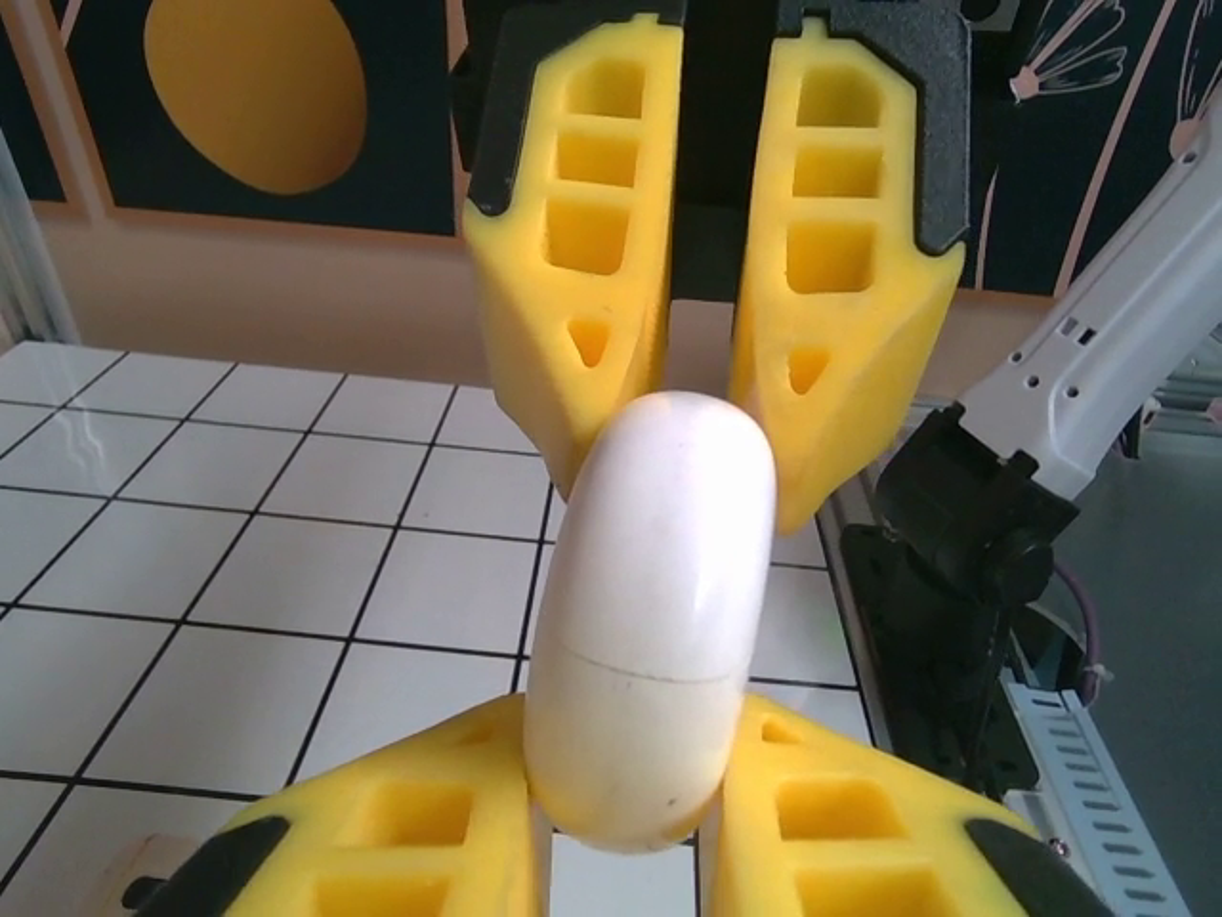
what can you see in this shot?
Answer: yellow gripper fingers, a smooth white rounded object, a tiled surface, a robot arm, patterned wall
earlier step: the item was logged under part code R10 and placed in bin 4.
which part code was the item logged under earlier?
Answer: it was logged under part code R10.
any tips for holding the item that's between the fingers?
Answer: grip it gently but firmly, it's smooth and could slip
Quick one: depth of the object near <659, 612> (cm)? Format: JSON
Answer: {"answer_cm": 6.3}
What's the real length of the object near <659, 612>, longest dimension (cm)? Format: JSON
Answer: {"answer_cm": 4.3}
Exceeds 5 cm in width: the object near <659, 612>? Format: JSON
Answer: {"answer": false}
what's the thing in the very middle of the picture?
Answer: a glossy white rounded object with a seam
